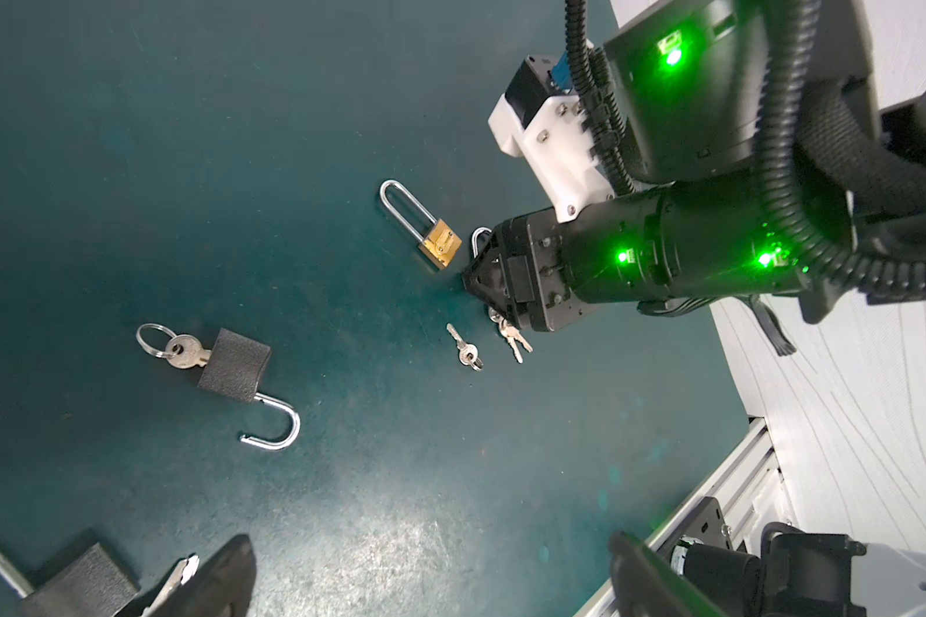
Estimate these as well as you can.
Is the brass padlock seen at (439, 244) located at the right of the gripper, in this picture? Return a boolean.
true
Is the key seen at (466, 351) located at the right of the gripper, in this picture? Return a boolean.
true
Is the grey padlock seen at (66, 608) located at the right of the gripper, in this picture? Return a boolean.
false
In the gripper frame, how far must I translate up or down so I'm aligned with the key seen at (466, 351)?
down by 60 mm
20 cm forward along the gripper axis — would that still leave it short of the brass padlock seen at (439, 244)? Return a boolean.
true
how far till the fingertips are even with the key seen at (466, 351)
approx. 209 mm
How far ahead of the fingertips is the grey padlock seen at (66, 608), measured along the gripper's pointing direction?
approx. 38 mm
